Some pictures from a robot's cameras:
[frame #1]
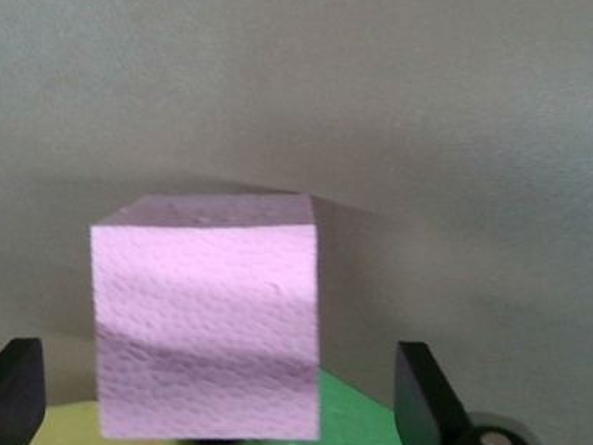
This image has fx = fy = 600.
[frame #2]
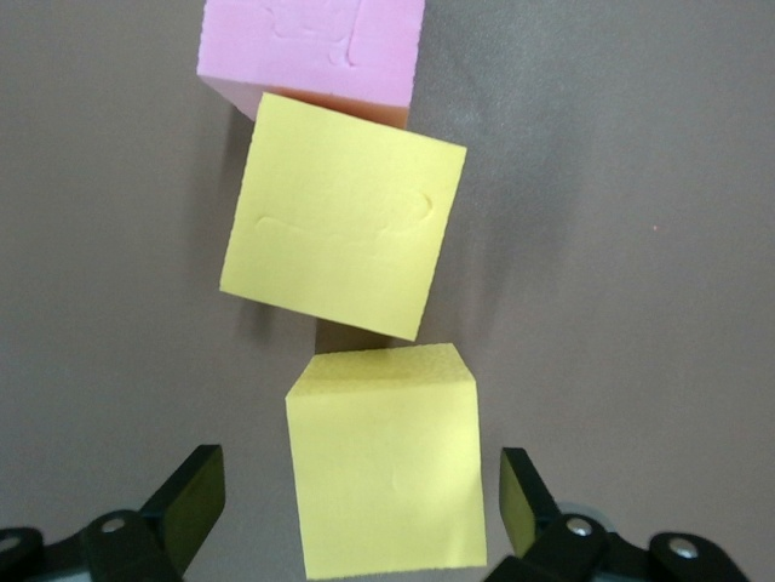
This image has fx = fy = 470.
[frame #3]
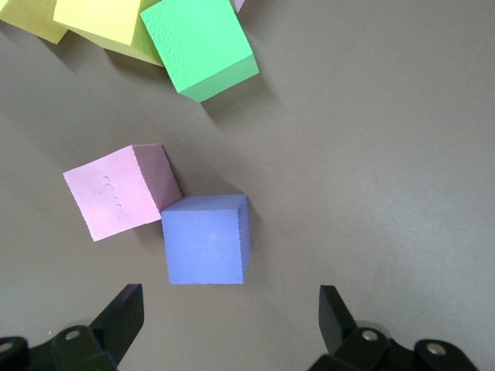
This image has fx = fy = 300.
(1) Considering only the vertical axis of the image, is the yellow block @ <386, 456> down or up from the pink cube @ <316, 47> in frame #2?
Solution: Down.
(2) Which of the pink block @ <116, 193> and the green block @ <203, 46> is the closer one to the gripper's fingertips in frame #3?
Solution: The pink block.
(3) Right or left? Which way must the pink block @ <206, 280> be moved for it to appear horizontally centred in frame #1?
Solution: Right.
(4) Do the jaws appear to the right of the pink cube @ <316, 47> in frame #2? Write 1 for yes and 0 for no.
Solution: 1
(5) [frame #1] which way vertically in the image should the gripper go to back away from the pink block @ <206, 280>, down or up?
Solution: Down.
